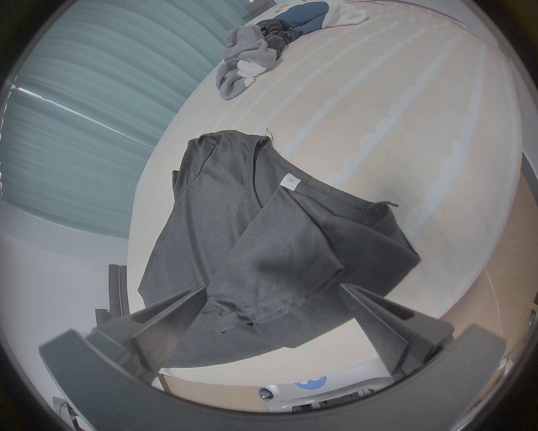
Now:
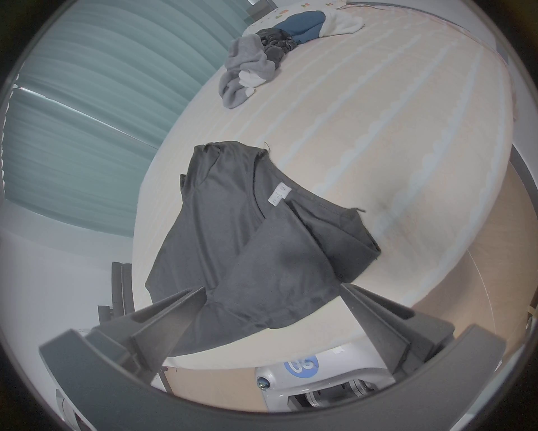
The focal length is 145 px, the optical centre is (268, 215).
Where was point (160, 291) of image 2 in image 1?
[152, 297]
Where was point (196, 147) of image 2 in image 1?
[190, 141]
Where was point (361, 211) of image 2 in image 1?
[393, 206]
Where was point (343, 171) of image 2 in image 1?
[364, 158]
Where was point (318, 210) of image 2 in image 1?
[337, 205]
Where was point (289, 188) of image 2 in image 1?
[298, 180]
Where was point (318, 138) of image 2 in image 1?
[331, 122]
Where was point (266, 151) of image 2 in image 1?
[268, 139]
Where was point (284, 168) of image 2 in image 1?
[290, 157]
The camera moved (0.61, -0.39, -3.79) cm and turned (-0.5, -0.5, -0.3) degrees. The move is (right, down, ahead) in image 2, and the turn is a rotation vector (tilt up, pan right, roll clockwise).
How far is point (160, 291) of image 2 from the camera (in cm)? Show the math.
Match in image 1: (152, 297)
Lens distortion: too large to triangulate
Estimated depth ≈ 35.9 cm
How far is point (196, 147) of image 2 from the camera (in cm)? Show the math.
Match in image 1: (190, 141)
Lens distortion: too large to triangulate
Estimated depth ≈ 37.6 cm
